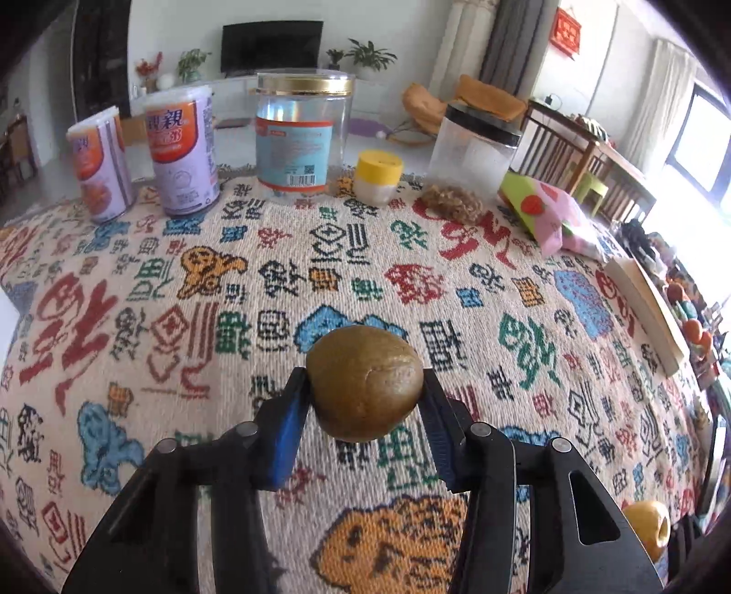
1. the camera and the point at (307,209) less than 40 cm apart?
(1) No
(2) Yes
2
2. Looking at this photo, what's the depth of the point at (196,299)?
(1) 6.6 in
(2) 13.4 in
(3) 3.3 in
1
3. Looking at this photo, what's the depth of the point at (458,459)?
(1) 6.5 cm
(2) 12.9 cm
1
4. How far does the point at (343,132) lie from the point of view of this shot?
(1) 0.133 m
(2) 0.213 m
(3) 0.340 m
2
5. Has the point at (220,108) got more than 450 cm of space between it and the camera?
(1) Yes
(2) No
2
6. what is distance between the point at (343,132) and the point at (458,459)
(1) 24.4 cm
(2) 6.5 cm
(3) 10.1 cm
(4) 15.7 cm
1
